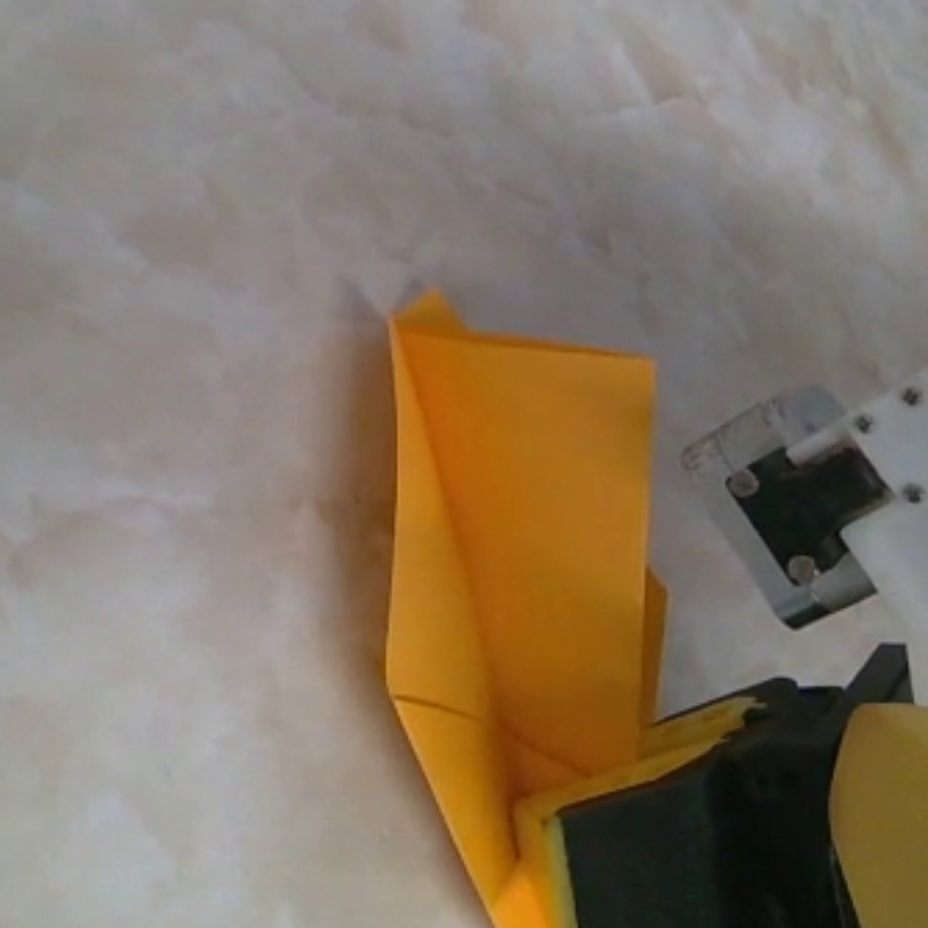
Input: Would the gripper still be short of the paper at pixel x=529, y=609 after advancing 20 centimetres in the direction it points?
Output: No.
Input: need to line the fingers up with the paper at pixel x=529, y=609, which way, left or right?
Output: right
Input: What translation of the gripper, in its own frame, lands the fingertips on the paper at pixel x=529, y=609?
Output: 4.4 centimetres to the right; 9.3 centimetres down; 13.4 centimetres forward.
